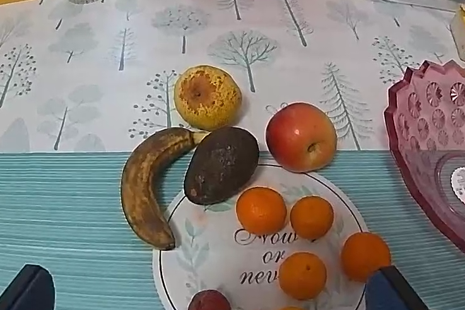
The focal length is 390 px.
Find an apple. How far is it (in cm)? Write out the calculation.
Pixel: (301, 137)
Edges: (280, 109), (322, 167)
Span in pixels = √((322 − 280)² + (167 − 109)²) = 72 px
Physical span ≈ 7.0 cm
Distance = focal length × physical span / span in pixels = 390 × 7.0 / 72 = 37.9 cm
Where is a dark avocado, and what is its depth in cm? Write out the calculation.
Pixel: (221, 166)
Edges: (205, 206), (239, 127)
Span in pixels = √((239 − 205)² + (206 − 127)²) = 86 px
Physical span ≈ 8.0 cm
Distance = focal length × physical span / span in pixels = 390 × 8.0 / 86 = 36.3 cm
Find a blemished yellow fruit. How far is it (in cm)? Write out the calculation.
Pixel: (207, 98)
Edges: (173, 98), (242, 98)
Span in pixels = 242 − 173 = 69 px
Physical span ≈ 7.2 cm
Distance = focal length × physical span / span in pixels = 390 × 7.2 / 69 = 40.7 cm
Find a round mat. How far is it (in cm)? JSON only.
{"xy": [207, 264], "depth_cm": 33.6}
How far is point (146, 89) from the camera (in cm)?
46.2
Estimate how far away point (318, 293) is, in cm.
30.1
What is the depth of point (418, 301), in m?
0.086
